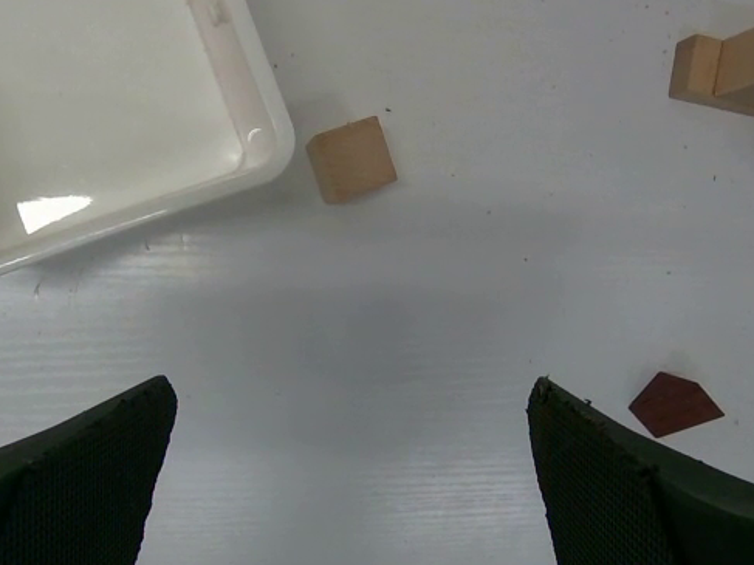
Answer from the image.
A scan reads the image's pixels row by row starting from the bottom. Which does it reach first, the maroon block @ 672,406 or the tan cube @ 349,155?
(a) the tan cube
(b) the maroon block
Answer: (b)
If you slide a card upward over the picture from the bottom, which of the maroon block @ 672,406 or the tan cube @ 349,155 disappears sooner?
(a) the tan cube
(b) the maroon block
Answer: (b)
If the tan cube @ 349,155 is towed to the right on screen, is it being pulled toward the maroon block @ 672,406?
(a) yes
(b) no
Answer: (a)
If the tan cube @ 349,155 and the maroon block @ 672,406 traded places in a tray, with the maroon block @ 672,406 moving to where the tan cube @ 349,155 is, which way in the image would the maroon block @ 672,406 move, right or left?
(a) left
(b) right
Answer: (a)
